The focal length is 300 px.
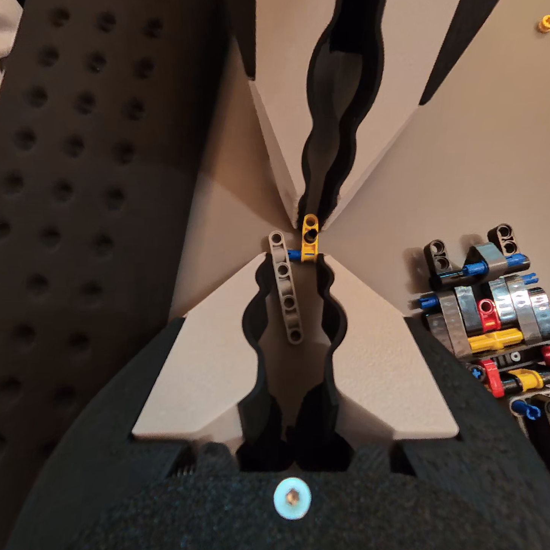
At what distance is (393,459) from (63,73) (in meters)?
0.206

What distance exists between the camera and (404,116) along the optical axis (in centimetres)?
11.6

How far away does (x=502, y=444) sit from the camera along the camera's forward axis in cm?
5.6

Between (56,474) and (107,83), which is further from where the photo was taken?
(107,83)

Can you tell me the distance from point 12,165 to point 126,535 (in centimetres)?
16.8

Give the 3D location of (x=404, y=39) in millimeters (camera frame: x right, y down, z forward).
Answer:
(44, -78, 102)

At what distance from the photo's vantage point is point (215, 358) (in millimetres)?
81

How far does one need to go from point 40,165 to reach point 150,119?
5.4 cm

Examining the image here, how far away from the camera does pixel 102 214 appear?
5.68 inches

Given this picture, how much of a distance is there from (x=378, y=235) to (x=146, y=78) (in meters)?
0.135

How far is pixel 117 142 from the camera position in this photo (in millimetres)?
150

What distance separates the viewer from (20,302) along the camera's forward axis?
0.140 metres

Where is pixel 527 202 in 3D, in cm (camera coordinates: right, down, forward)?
(13.4, -3.7, 15.1)

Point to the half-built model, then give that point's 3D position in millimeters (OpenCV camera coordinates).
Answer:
(524, 350), at (112, 34, 125)

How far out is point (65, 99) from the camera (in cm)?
15.5

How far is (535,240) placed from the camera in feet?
0.484
